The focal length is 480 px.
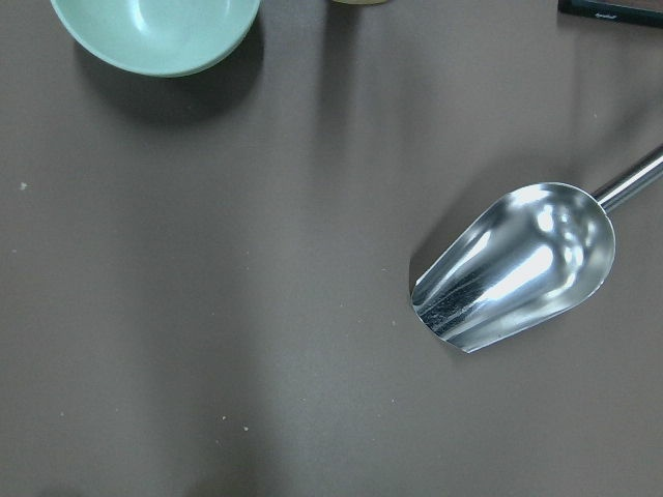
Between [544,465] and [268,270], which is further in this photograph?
[544,465]

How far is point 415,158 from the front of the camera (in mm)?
370

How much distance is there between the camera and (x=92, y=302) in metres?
0.365

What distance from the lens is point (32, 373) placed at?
0.366 meters

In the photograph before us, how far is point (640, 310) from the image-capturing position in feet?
1.281

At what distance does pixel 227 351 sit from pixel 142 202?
0.131m

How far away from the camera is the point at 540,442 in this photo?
39.5 cm

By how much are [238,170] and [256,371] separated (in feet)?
0.515

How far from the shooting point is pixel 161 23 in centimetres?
34.6

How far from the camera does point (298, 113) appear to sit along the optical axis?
362 millimetres

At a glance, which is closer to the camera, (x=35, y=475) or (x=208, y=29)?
(x=208, y=29)

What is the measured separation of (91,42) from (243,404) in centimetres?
27.7

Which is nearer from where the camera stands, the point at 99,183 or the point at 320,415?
the point at 99,183

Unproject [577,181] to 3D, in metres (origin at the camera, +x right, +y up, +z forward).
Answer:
(0.194, 0.052, 0.379)

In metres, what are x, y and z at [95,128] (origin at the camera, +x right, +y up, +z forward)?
(-0.175, 0.087, 0.354)

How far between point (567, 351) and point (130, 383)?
0.349m

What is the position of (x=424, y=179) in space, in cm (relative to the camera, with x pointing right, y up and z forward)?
(7.1, 5.2, 37.2)

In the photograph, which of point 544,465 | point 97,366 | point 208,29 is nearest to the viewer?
point 208,29

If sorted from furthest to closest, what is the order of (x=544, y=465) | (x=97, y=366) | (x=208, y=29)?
(x=544, y=465) > (x=97, y=366) > (x=208, y=29)

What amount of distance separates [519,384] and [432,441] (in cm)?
8.5

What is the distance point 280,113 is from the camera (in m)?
0.361

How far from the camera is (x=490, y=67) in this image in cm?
36.8

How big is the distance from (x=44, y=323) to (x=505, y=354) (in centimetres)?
36.1
